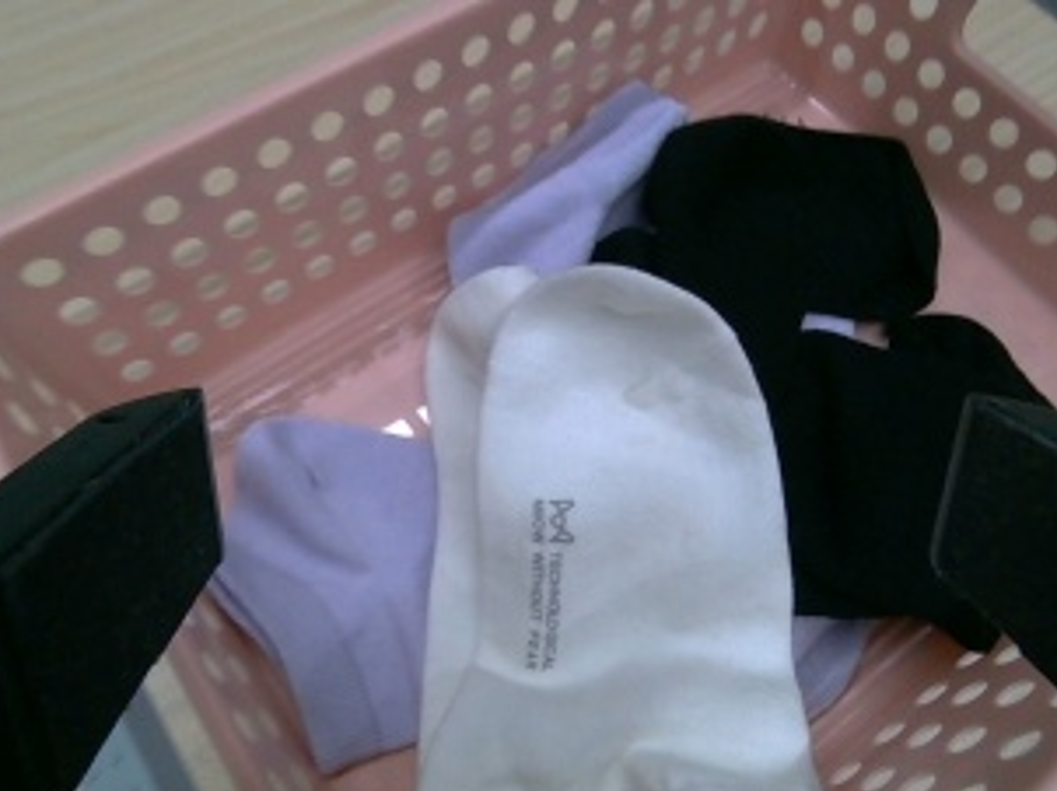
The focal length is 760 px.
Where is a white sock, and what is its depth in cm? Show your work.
Location: (614, 729)
Edge pixels: (440, 553), (786, 550)
Size in pixels = sqrt((786 - 440)**2 + (553 - 550)**2) = 346 px
Actual size ~ 9.0 cm
Depth = focal length * actual size / size in pixels = 760 * 9.0 / 346 = 19.8 cm
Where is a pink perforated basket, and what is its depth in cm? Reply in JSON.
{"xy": [229, 271], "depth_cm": 20.7}
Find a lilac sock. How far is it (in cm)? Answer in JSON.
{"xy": [533, 229], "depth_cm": 23.5}
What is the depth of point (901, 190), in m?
0.256
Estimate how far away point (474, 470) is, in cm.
21.6
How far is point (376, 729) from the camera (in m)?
0.197
